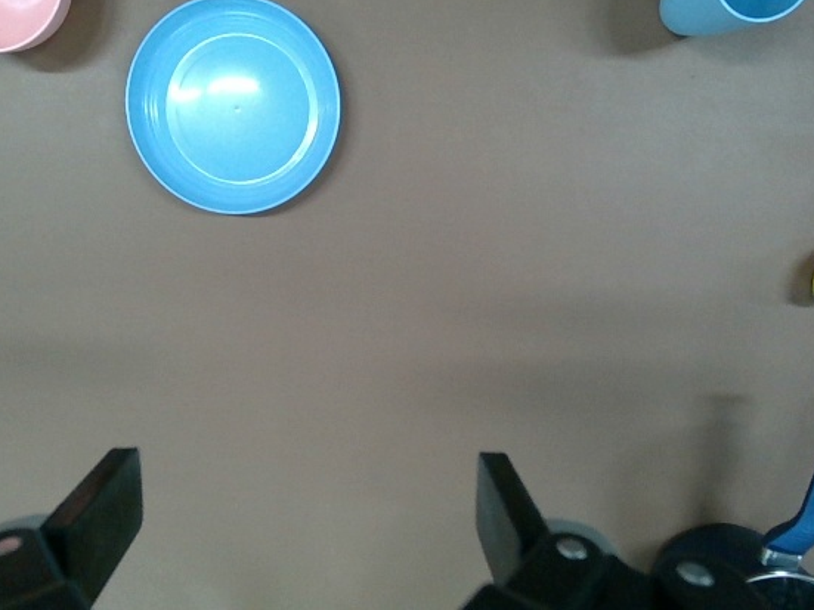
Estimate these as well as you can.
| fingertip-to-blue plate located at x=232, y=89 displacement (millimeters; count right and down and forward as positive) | -99, -175, 402 |
